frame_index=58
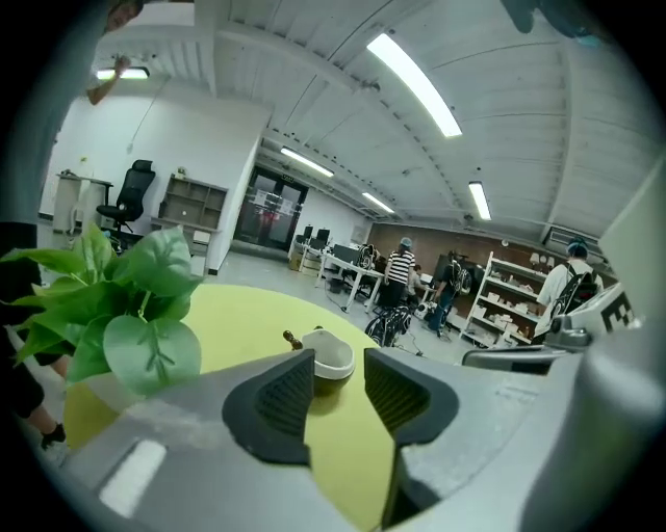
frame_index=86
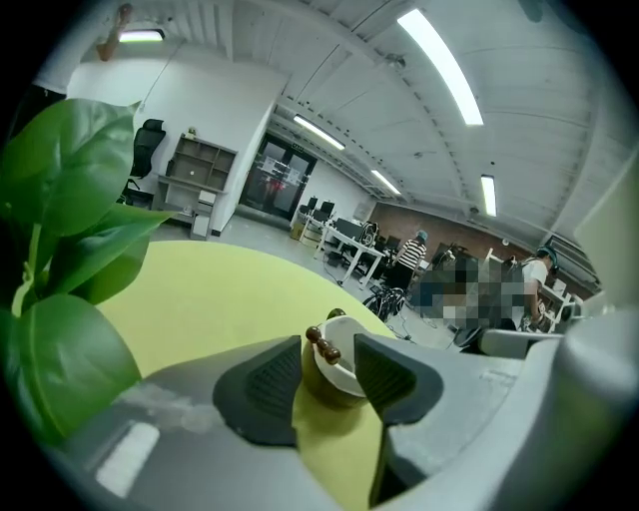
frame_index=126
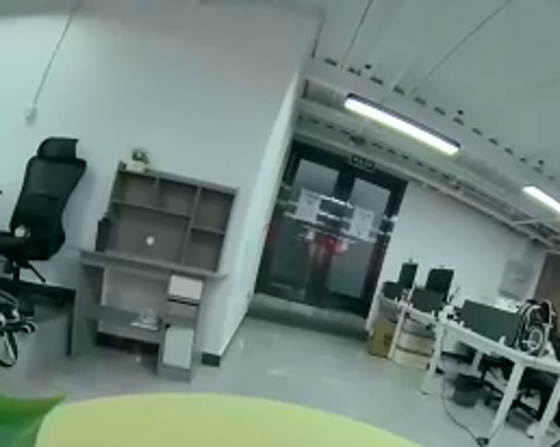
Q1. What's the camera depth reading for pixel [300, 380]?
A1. 2.40 m

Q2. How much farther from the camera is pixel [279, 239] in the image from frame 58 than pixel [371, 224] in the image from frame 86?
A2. 2.23 m

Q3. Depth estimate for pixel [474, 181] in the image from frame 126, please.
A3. 3.83 m

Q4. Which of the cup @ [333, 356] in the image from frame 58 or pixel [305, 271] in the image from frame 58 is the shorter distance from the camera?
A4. The cup @ [333, 356] in the image from frame 58

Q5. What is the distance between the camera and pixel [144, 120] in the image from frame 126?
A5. 2.56 m

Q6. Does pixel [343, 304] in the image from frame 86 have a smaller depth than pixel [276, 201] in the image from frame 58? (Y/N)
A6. Y

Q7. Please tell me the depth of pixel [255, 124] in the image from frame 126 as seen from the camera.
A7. 2.61 m

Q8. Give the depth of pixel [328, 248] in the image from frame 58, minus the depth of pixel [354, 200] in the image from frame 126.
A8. -1.48 m

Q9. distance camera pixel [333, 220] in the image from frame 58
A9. 4.90 m

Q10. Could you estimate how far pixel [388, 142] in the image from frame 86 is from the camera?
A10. 2.33 m

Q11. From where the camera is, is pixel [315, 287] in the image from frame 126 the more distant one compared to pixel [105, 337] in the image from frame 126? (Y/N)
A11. Y

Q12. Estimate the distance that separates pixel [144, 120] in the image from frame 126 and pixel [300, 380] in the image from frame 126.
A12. 2.23 m

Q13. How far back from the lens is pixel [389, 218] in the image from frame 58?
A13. 4.81 m

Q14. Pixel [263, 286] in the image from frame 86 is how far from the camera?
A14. 0.31 m

